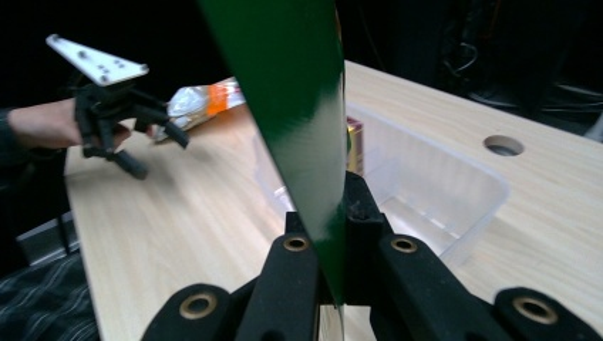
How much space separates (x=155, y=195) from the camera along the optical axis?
1.431 ft

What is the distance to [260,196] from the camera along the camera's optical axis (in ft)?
1.336

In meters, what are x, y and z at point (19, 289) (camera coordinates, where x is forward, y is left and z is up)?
(0.374, 0.343, -0.145)

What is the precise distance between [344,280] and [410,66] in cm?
161.8

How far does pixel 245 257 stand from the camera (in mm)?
339

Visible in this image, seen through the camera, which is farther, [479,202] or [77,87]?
[77,87]

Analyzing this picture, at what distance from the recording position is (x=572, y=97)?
1.576 metres

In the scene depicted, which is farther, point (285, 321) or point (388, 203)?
point (388, 203)

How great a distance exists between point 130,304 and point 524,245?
404 mm

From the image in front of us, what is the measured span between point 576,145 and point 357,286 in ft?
1.615

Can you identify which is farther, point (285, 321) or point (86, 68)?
point (86, 68)

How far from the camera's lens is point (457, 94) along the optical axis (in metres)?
1.625

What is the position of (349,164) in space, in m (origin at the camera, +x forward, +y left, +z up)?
(0.300, -0.046, 0.006)

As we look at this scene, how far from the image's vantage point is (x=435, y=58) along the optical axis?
4.567ft

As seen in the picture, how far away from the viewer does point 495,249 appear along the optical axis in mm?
310

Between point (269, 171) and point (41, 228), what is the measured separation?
1224mm

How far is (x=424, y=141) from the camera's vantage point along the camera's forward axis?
0.313 meters

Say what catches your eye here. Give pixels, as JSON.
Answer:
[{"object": "pouch", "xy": [299, 107]}]
